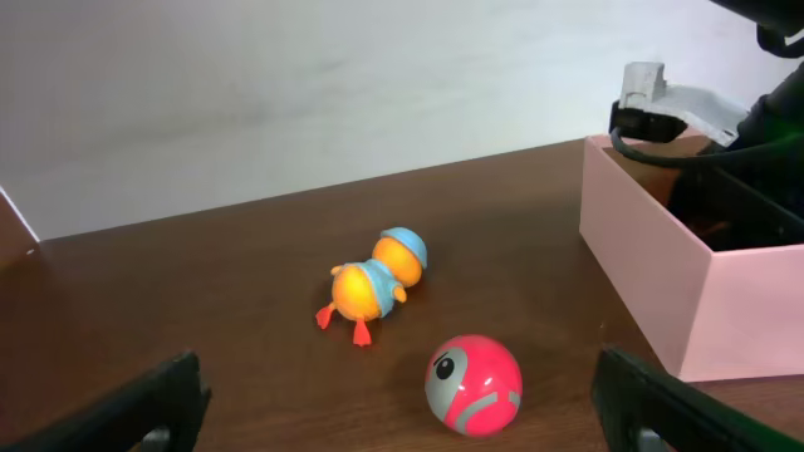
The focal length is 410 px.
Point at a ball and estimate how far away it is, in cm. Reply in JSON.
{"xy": [472, 381], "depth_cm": 22.5}
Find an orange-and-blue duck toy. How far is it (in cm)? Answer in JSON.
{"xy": [369, 283], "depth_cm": 33.5}
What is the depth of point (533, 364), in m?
0.290
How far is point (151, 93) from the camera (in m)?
0.549
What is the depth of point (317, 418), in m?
0.282
